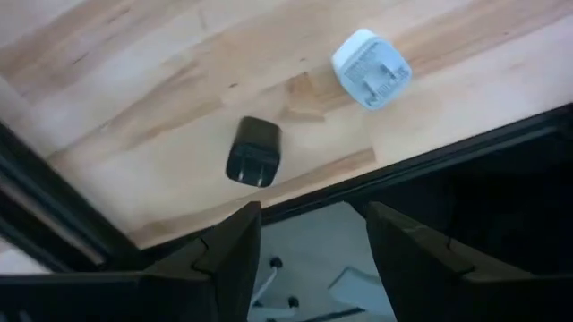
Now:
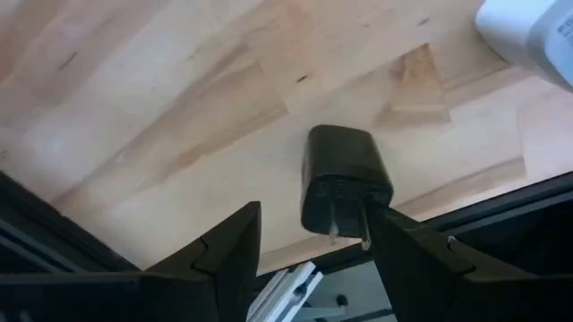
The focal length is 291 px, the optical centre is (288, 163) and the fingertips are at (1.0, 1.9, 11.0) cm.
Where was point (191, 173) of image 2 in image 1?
[155, 143]
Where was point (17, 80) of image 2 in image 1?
[40, 67]
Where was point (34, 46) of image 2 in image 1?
[57, 47]
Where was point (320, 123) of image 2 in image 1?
[245, 115]
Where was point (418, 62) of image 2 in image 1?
[302, 82]
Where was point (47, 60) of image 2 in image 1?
[64, 56]
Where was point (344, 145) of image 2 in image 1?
[259, 130]
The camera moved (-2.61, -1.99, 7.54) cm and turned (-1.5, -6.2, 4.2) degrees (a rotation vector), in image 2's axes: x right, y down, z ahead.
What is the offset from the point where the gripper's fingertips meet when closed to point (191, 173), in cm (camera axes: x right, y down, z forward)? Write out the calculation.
In image 1: (155, 143)
Lens distortion: small
Corrected for the turn = (155, 143) rotated by (1.5, 6.2, -4.2) degrees = (190, 145)
Parallax in y = 145 - 173 = -28 px
Pixels from centre = 145 - 163 = -18 px
Depth = (focal length * move down - pixels from centre * move ahead) / parallax = (291 * (-1.99) - (-18) * 7.54) / (-28) = (-579.09 - (-135.72)) / (-28) = -443.37 / (-28) = 15.8 cm
Right of the camera = (x - centre x) * depth / focal length = (191 - 288) * 15.8 / 291 = -5.3 cm
Down from the camera = (y - centre y) * depth / focal length = (173 - 163) * 15.8 / 291 = 0.5 cm
From the fingertips = (right, down, depth) - fingertips = (-5.3, 0.5, 15.8) - (1.0, 1.9, 11.0) = (-6.3, -1.4, 4.8) cm
Between the fingers? no
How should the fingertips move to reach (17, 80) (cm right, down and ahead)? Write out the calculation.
In image 1: (40, 67)
Lens distortion: small
Corrected for the turn = (40, 67) rotated by (1.5, 6.2, -4.2) degrees = (82, 83)
Parallax in x = 82 - 17 = 65 px
Pixels from centre = 82 - 288 = -206 px
Depth = (focal length * move right - pixels from centre * move ahead) / parallax = (291 * (-2.61) - (-206) * 7.54) / 65 = (-759.51 - (-1553.24)) / 65 = 793.73 / 65 = 12.2 cm
Right of the camera ~ -11.5 cm
Down from the camera ~ -3.6 cm
From the fingertips = (right, down, depth) - fingertips = (-11.5, -3.6, 12.2) - (1.0, 1.9, 11.0) = (-12.5, -5.5, 1.2) cm
Between the fingers? no
